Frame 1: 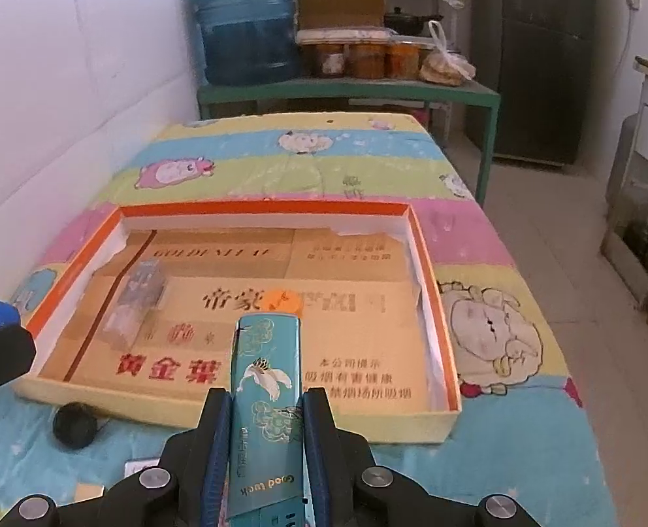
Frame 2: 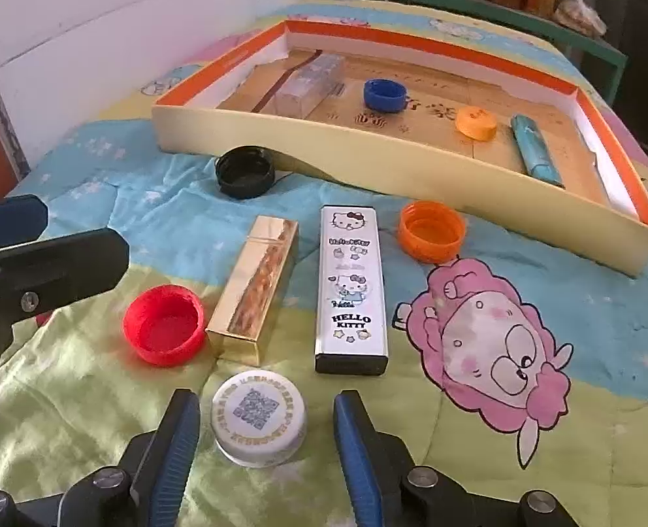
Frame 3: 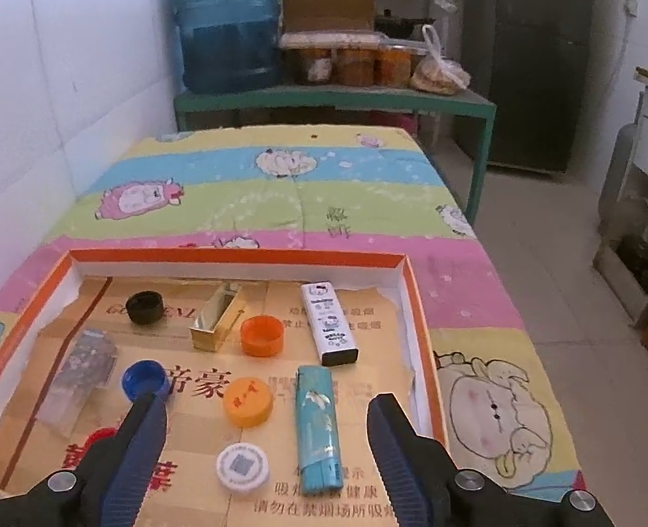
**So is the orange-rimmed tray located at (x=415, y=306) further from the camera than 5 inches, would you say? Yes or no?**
Yes

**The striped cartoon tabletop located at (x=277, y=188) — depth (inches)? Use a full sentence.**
The depth of the striped cartoon tabletop located at (x=277, y=188) is 19.0 inches.

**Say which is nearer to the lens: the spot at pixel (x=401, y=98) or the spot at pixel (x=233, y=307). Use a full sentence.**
Of the spot at pixel (x=401, y=98) and the spot at pixel (x=233, y=307), the camera is closer to the spot at pixel (x=233, y=307).

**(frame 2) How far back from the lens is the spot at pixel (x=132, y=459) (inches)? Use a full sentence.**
The spot at pixel (x=132, y=459) sits 3.0 inches from the camera.

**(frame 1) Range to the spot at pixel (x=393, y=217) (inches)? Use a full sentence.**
Measured from the camera, the spot at pixel (x=393, y=217) is 15.0 inches away.

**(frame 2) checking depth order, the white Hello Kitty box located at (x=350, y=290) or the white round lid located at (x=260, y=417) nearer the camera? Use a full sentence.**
Between the white Hello Kitty box located at (x=350, y=290) and the white round lid located at (x=260, y=417), the one more in the foreground is the white round lid.

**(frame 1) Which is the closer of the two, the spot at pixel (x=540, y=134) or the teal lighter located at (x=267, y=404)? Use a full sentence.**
Between the spot at pixel (x=540, y=134) and the teal lighter located at (x=267, y=404), the one that comes first in depth is the teal lighter located at (x=267, y=404).

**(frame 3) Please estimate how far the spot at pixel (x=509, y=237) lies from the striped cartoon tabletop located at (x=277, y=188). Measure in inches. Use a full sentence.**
The spot at pixel (x=509, y=237) and the striped cartoon tabletop located at (x=277, y=188) are 48.2 inches apart.

